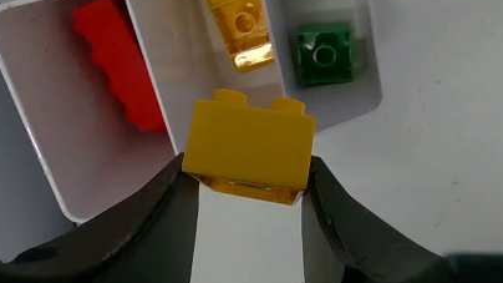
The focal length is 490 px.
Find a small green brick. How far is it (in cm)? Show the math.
Location: (325, 57)
Edge pixels: (324, 24), (324, 84)
Apparent size = 84 - 24 = 60 px
Real size ≈ 3.5 cm
Depth = focal length * real size / apparent size = 490 * 3.5 / 60 = 28.6 cm
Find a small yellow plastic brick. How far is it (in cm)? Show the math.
Location: (244, 151)
Edge pixels: (190, 135), (310, 155)
Apparent size = sqrt((310 - 190)^2 + (155 - 135)^2) = 122 px
Real size ≈ 3.0 cm
Depth = focal length * real size / apparent size = 490 * 3.0 / 122 = 12.0 cm
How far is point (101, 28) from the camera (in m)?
0.216
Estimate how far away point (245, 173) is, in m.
0.120
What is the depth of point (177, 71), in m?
0.230
